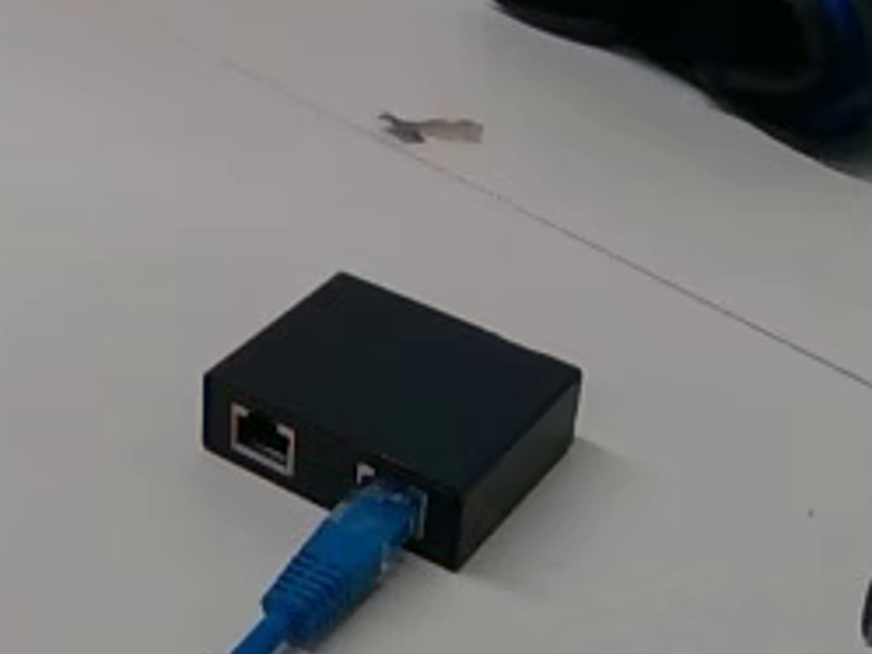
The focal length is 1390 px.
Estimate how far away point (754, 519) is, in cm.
24.8
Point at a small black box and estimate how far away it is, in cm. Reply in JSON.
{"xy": [362, 386], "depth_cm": 24.7}
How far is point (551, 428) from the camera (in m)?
0.25
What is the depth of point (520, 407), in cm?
24.3
